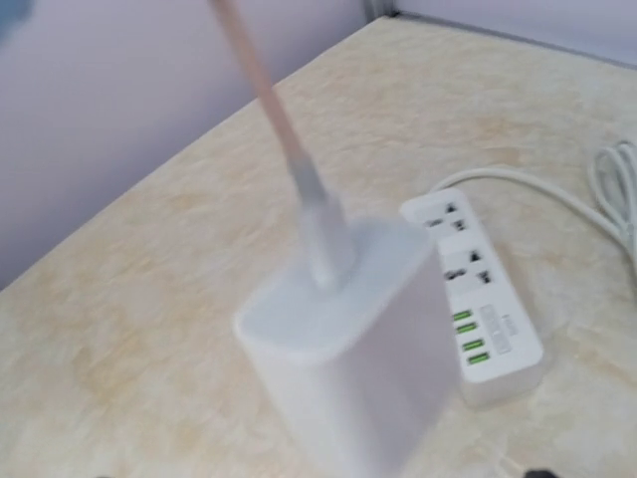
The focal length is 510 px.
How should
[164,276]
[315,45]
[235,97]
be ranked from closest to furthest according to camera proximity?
[164,276], [235,97], [315,45]

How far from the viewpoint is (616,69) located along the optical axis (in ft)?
1.54

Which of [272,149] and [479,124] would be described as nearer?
[479,124]

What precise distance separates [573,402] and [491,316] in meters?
0.07

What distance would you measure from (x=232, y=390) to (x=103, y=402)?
0.11 meters

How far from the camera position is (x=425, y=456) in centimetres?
27.5

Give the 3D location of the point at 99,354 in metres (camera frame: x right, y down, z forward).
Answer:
(-0.181, 0.097, 0.405)

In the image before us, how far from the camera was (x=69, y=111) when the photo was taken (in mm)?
532

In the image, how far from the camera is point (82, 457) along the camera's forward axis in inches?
13.25

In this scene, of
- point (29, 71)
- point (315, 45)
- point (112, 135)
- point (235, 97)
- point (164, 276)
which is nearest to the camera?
point (164, 276)

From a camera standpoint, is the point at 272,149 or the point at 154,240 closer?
the point at 154,240

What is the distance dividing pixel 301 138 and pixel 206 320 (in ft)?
0.76

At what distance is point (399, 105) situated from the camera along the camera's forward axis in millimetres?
529

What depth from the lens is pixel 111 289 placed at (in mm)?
458

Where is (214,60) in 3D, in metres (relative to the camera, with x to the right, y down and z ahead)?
(-0.127, -0.229, 0.625)

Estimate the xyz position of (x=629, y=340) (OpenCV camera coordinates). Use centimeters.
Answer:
(19.7, 6.3, 28.3)

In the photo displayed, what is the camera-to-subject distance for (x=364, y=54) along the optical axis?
0.64 metres

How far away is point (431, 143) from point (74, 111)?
0.39 meters

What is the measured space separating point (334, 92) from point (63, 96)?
312mm

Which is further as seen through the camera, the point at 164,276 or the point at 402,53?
the point at 402,53

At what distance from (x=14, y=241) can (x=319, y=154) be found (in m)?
0.37

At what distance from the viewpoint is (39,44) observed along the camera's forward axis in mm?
482

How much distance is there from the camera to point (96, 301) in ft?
1.49
